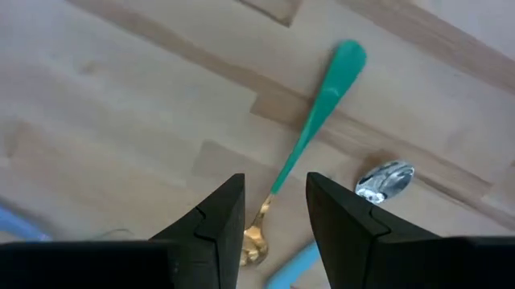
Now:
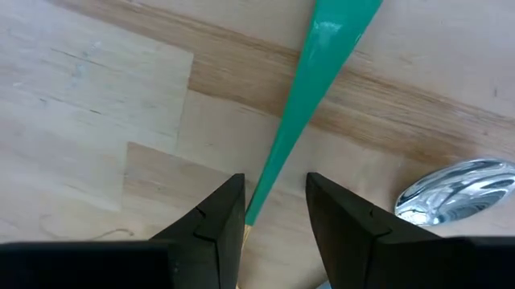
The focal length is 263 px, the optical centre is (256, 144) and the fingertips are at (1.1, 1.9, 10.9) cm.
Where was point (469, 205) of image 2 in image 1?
[393, 186]
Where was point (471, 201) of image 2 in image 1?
[394, 183]
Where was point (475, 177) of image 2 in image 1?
[393, 169]
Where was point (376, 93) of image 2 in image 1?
[349, 125]
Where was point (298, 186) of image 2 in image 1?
[302, 174]
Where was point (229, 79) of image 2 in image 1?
[273, 108]
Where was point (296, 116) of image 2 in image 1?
[307, 131]
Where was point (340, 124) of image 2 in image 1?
[330, 139]
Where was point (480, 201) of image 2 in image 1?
[398, 183]
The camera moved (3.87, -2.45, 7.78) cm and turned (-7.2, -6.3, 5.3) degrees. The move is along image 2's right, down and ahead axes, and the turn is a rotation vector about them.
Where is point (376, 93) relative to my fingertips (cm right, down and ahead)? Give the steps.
Match in image 1: (349, 125)
Lens distortion: small, but there's too little parallax to triangulate reliably
Estimated depth ~ 9.5 cm
Right of the camera = (x - centre x) * depth / focal length = (376 - 256) * 9.5 / 263 = 4.3 cm
Down from the camera = (y - centre y) * depth / focal length = (93 - 144) * 9.5 / 263 = -1.8 cm
Offset = (right, down, depth) - fingertips = (4.3, -1.8, 9.5) - (1.1, 1.9, 10.9) = (3.2, -3.7, -1.4) cm
Between the fingers? no
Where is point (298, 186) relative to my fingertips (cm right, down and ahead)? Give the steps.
Match in image 1: (302, 174)
Lens distortion: small
With the camera's turn undone = (302, 174) rotated by (7.2, 6.3, -5.3) degrees = (333, 135)
Disparity in y = 135 - 186 = -51 px
Pixels from centre = 135 - 144 = -9 px
Depth = (focal length * move down - pixels from centre * move ahead) / disparity = (263 * (-2.45) - (-9) * 7.78) / (-51) = (-644.35 - (-70.02)) / (-51) = -574.33 / (-51) = 11.3 cm
Right of the camera = (x - centre x) * depth / focal length = (298 - 256) * 11.3 / 263 = 1.8 cm
Down from the camera = (y - centre y) * depth / focal length = (186 - 144) * 11.3 / 263 = 1.8 cm
Offset = (right, down, depth) - fingertips = (1.8, 1.8, 11.3) - (1.1, 1.9, 10.9) = (0.7, -0.1, 0.4) cm
Between the fingers? yes
